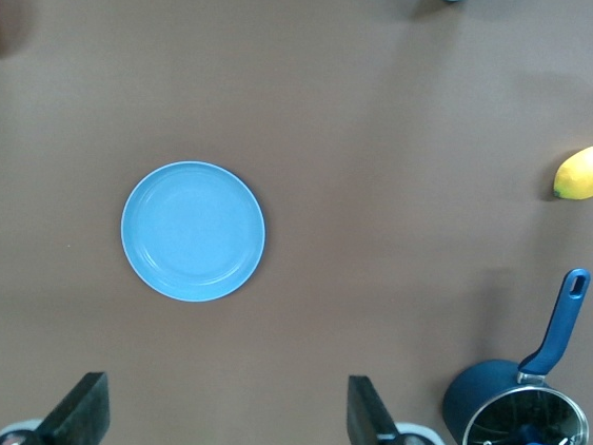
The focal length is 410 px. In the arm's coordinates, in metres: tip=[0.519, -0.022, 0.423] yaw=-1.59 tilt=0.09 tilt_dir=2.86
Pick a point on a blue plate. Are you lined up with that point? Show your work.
Blue plate: pixel (194, 225)
Where the gripper would land: (254, 219)
Error right in the image ≈ -0.087 m
Error up in the image ≈ -0.009 m
Image right, in the arm's axes = (cos(yaw), sin(yaw)) = (cos(-1.59), sin(-1.59)) = (-0.019, -1.000)
Image up, in the arm's axes = (-sin(yaw), cos(yaw)) = (1.000, -0.019)
Move = error right × image right + error up × image up = -0.087 × (-0.019, -1.000) + (-0.009) × (1.000, -0.019) = (-0.007, 0.087) m
Goal = tip + move = (0.519, -0.022) + (-0.007, 0.087) = (0.512, 0.065) m
Distance to move = √((-0.007)² + 0.087²) = 0.087 m
Lined up (within 0.02 m)? 0.087 ≥ 0.02, so no
